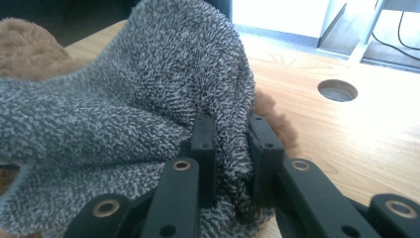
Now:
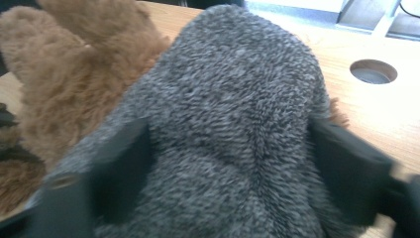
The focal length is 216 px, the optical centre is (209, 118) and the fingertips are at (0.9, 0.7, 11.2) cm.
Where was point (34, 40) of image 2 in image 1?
[22, 50]
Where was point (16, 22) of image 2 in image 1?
[6, 32]
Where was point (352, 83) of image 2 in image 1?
[319, 100]
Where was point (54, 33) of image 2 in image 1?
[43, 44]
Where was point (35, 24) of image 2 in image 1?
[25, 35]
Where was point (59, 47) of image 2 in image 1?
[47, 58]
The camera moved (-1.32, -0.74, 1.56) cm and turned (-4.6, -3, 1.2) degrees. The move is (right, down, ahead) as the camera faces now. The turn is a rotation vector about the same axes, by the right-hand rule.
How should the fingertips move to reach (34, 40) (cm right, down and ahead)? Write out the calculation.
Same point in image 1: (22, 50)
Lens distortion: small
With the camera's turn undone = (22, 50) rotated by (4.6, 3, -1.2) degrees = (35, 38)
Disparity in y = 38 - 40 = -2 px, too small to triangulate
Depth ≈ 18.9 cm
Right of the camera ≈ -15.5 cm
Down from the camera ≈ -6.9 cm
From the fingertips = (right, down, depth) - fingertips = (-15.5, -6.9, 18.9) - (0.9, 0.7, 11.2) = (-16.4, -7.6, 7.7) cm
Would the fingertips close on that exact spot? no
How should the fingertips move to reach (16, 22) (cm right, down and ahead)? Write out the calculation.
Same point in image 1: (6, 32)
Lens distortion: small
With the camera's turn undone = (6, 32) rotated by (4.6, 3, -1.2) degrees = (18, 20)
Disparity in x = 18 - 16 = 2 px, too small to triangulate
Depth ≈ 19.8 cm
Right of the camera = (x - centre x) * depth / focal length = (16 - 209) * 19.8 / 216 = -17.7 cm
Down from the camera = (y - centre y) * depth / focal length = (22 - 118) * 19.8 / 216 = -8.8 cm
From the fingertips = (right, down, depth) - fingertips = (-17.7, -8.8, 19.8) - (0.9, 0.7, 11.2) = (-18.6, -9.5, 8.6) cm
Would the fingertips close on that exact spot? no
